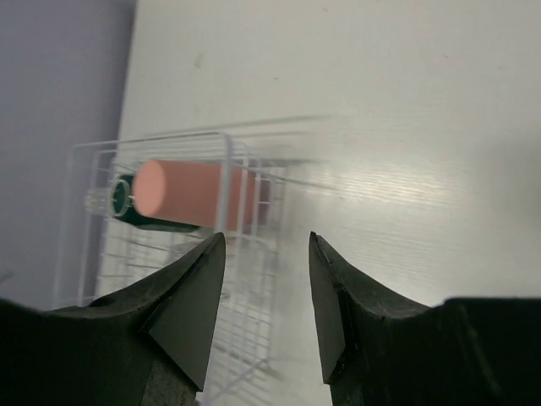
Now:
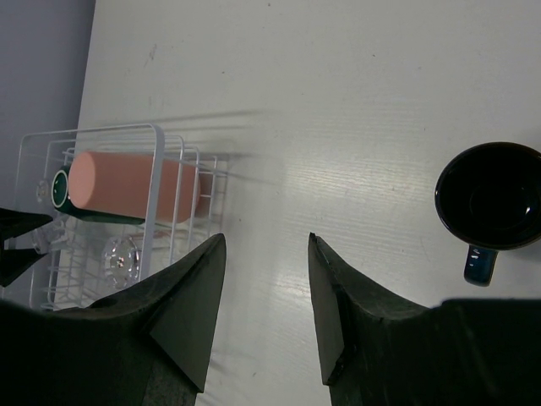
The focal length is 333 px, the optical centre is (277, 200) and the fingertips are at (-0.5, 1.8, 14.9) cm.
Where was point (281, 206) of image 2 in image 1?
[347, 212]
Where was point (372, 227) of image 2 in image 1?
[451, 231]
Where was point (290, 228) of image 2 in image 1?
[357, 234]
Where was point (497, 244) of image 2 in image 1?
out of view
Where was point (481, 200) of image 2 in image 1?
out of view
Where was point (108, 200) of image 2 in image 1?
[175, 209]
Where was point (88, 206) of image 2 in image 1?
[156, 215]
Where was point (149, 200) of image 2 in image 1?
[219, 208]
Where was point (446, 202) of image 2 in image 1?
out of view
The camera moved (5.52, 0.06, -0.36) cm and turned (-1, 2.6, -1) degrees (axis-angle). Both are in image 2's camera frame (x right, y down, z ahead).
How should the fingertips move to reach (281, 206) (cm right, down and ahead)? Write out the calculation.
Match in image 1: (347, 212)
Lens distortion: small
With the camera's turn undone = (347, 212) rotated by (1, -2.6, 1) degrees = (331, 207)
Parallax in x = 331 − 281 = 50 px
Pixels from centre = 331 − 277 = 54 px
Depth = (focal length × move right − pixels from centre × move ahead) / parallax = (333 × 5.52 − 54 × (-0.36)) / 50 = (1838.16 − (-19.44)) / 50 = 1857.6 / 50 = 37.2 cm
Right of the camera = (x − centre x) × depth / focal length = (281 − 277) × 37.2 / 333 = 0.4 cm
Down from the camera = (y − centre y) × depth / focal length = (206 − 200) × 37.2 / 333 = 0.7 cm
Offset = (right, down, depth) − fingertips = (0.4, 0.7, 37.2) − (-0.5, 1.8, 14.9) = (0.9, -1.1, 22.3) cm
Between the fingers? no
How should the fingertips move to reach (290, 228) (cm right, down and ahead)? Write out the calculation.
Match in image 1: (357, 234)
Lens distortion: small
With the camera's turn undone = (357, 234) rotated by (1, -2.6, 1) degrees = (341, 229)
Parallax in x = 341 − 290 = 51 px
Pixels from centre = 341 − 277 = 64 px
Depth = (focal length × move right − pixels from centre × move ahead) / parallax = (333 × 5.52 − 64 × (-0.36)) / 51 = (1838.16 − (-23.04)) / 51 = 1861.2 / 51 = 36.5 cm
Right of the camera = (x − centre x) × depth / focal length = (290 − 277) × 36.5 / 333 = 1.4 cm
Down from the camera = (y − centre y) × depth / focal length = (228 − 200) × 36.5 / 333 = 3.1 cm
Offset = (right, down, depth) − fingertips = (1.4, 3.1, 36.5) − (-0.5, 1.8, 14.9) = (1.9, 1.3, 21.6) cm
Between the fingers? no
